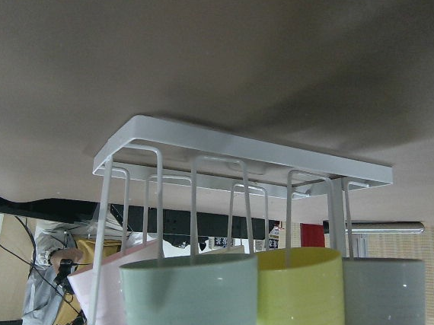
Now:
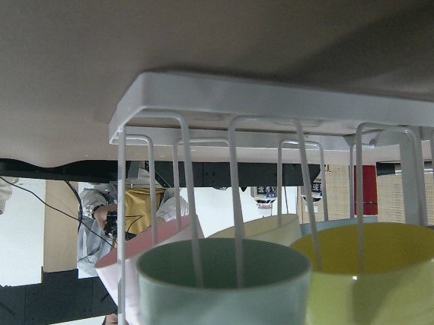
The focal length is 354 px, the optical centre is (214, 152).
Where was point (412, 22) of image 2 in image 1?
[304, 98]
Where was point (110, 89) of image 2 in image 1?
[108, 126]
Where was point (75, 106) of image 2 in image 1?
[74, 138]
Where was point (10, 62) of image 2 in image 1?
[46, 99]
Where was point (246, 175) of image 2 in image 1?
[205, 224]
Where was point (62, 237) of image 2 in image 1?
[11, 283]
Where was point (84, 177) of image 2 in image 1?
[51, 216]
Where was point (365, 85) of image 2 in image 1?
[289, 138]
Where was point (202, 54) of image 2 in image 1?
[179, 106]
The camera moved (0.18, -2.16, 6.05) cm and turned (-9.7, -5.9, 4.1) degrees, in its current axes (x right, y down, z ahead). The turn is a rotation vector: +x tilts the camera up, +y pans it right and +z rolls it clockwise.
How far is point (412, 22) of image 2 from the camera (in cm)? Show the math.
Match in image 1: (304, 98)
Lens distortion: small
With the camera's turn undone = (304, 98) rotated by (9.7, 5.9, -4.1) degrees = (342, 23)
Shift in x = 342 − 412 = -70 px
Pixels from centre = 342 − 214 = 128 px
Depth = (focal length × move right − pixels from centre × move ahead) / shift = (354 × 0.18 − 128 × 6.05) / (-70) = (63.72 − 774.4) / (-70) = -710.68 / (-70) = 10.2 cm
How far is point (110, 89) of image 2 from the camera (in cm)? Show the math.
Match in image 1: (108, 126)
Lens distortion: small
With the camera's turn undone = (108, 126) rotated by (9.7, 5.9, -4.1) degrees = (141, 72)
Shift in x = 141 − 110 = 31 px
Pixels from centre = 141 − 214 = -73 px
Depth = (focal length × move right − pixels from centre × move ahead) / shift = (354 × 0.18 − (-73) × 6.05) / 31 = (63.72 − (-441.65)) / 31 = 505.37 / 31 = 16.3 cm
